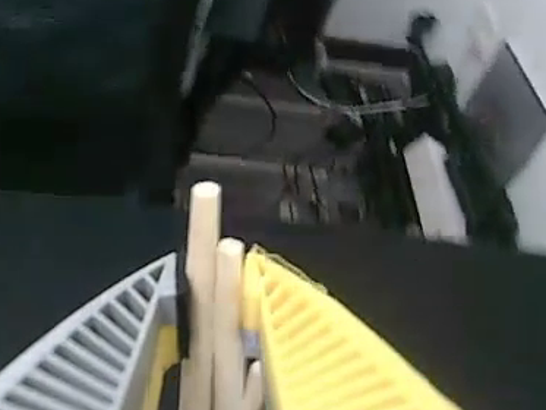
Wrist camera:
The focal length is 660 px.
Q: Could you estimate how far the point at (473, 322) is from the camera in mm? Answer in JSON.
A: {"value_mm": 441}
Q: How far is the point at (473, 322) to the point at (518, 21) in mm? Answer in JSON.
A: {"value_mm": 932}
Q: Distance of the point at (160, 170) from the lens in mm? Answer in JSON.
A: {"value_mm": 717}
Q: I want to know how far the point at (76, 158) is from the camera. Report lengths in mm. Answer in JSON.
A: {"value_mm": 684}
